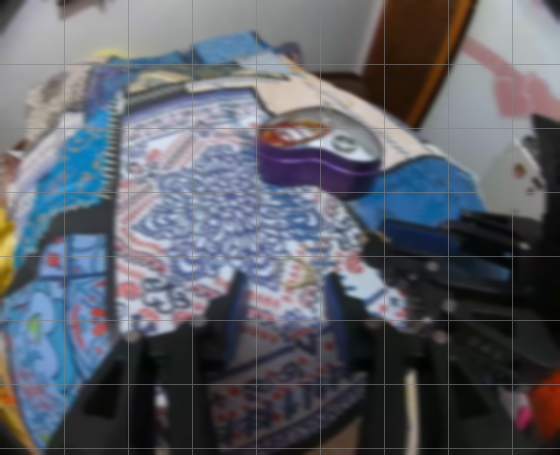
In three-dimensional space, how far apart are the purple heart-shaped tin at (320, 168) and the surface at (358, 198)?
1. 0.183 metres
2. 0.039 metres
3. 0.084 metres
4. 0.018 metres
2
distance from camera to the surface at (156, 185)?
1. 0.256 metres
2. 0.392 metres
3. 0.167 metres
3
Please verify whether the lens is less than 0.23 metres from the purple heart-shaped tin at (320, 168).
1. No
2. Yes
2
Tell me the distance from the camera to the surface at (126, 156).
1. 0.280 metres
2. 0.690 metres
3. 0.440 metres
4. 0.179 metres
4
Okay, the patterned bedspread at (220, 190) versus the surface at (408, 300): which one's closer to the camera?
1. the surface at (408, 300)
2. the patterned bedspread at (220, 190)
1
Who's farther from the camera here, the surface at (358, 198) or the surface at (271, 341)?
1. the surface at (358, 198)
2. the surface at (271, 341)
1
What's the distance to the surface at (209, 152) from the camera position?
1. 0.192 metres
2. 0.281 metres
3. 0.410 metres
1
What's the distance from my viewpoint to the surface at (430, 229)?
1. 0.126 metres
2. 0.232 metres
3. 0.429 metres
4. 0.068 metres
1
